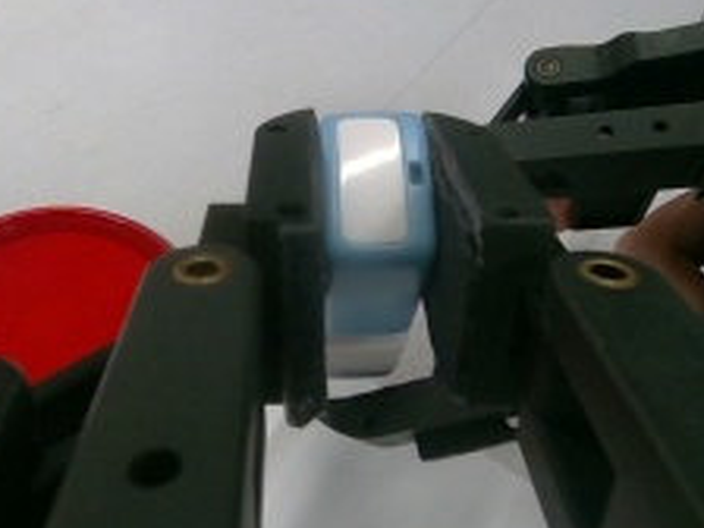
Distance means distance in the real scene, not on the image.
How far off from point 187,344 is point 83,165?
17.1 cm

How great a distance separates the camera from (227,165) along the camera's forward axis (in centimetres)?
23.2

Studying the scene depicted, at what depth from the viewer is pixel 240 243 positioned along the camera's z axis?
9.1cm

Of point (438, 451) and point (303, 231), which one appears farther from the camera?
point (438, 451)

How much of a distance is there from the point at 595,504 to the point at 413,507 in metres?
0.114

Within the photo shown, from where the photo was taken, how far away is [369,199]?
0.329 feet

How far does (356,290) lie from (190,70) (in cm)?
18.2

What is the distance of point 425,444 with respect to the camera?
0.139 m

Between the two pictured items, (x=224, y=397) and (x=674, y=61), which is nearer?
(x=224, y=397)

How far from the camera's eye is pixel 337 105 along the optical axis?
26.2cm

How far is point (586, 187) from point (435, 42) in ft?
0.579

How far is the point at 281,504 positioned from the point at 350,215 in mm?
101

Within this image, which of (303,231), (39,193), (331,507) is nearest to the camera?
(303,231)

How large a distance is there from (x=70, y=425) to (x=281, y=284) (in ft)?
0.096

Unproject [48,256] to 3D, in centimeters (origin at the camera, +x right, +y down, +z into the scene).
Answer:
(-8.3, -0.2, 18.2)

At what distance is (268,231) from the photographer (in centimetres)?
8.5

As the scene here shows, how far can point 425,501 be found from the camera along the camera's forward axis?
182mm

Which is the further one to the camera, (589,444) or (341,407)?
(341,407)

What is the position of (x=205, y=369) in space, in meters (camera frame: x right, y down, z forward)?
(-0.014, 0.010, 0.064)

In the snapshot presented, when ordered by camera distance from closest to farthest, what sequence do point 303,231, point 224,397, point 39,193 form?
point 224,397 → point 303,231 → point 39,193

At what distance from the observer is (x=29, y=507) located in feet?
0.206

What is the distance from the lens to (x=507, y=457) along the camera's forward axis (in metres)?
0.194

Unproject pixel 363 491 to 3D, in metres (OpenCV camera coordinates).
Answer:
(0.002, 0.059, 0.179)
